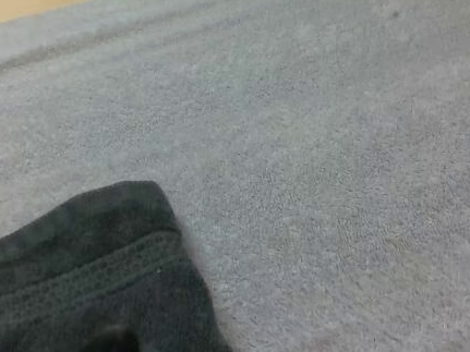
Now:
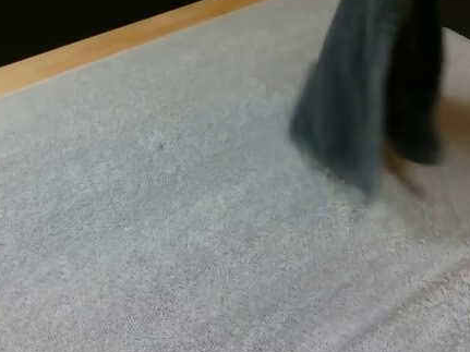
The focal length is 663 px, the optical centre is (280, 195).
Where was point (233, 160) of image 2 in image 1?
out of view
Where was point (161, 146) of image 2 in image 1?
[396, 14]
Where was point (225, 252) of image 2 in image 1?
[453, 122]
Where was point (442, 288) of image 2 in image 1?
out of view
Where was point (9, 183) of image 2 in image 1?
[242, 34]
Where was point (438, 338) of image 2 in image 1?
out of view
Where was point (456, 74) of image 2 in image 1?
out of view
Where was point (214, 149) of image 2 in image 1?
[453, 22]
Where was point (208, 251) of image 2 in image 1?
[435, 119]
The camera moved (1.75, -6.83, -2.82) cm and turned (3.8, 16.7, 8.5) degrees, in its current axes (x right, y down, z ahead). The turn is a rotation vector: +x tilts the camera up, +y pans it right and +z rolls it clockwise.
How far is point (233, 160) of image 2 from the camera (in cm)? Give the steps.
In image 1: out of view, so can't triangulate
Depth by eye ≈ 56.9 cm
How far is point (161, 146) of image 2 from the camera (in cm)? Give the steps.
In image 1: (396, 14)
Lens distortion: small
With the camera's turn undone = (396, 14) rotated by (-3.8, -16.7, -8.5) degrees = (177, 60)
Parallax in y = 60 - 146 = -86 px
Pixels from centre = 60 - 195 = -135 px
Depth = (focal length * move down - pixels from centre * move ahead) / parallax = (663 * (-6.83) - (-135) * (-2.82)) / (-86) = (-4528.29 - 380.7) / (-86) = -4908.99 / (-86) = 57.1 cm
